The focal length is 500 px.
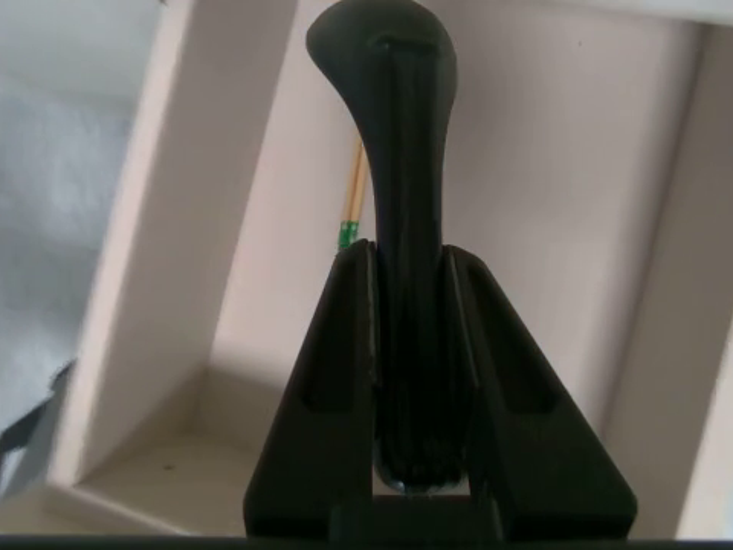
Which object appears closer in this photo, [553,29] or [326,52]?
[326,52]

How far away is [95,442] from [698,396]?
353 millimetres

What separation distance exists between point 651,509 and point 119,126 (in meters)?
0.984

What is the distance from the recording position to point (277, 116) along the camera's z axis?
41.8cm

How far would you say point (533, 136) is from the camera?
407 millimetres

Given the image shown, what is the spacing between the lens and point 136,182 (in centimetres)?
29.0

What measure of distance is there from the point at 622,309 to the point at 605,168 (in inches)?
4.44

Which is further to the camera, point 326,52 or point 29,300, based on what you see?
point 29,300

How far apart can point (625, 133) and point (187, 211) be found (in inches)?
13.45

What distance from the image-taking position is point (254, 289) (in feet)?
1.402

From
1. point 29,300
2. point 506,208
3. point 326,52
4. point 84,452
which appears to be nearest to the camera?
point 326,52

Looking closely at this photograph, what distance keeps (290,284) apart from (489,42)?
0.870ft

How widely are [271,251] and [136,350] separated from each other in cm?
14.0

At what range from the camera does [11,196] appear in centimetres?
96.8

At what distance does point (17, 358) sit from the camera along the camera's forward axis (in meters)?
0.963

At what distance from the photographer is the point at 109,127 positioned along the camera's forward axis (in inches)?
36.74

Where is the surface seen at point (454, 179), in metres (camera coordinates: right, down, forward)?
(0.073, -0.079, 0.414)

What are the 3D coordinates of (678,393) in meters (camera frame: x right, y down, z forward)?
(0.183, 0.070, 0.289)

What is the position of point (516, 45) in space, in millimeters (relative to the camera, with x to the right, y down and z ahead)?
(126, -193, 414)

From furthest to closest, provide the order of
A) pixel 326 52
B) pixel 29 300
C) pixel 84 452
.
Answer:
pixel 29 300 > pixel 84 452 > pixel 326 52

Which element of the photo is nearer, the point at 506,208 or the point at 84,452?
the point at 84,452

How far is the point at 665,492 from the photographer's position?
271mm

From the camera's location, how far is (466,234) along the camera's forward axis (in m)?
0.406
